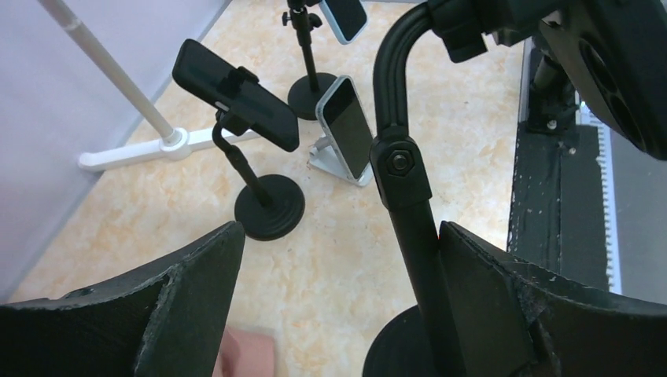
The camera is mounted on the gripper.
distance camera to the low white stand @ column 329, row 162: 21.9 in
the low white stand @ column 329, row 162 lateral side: Left
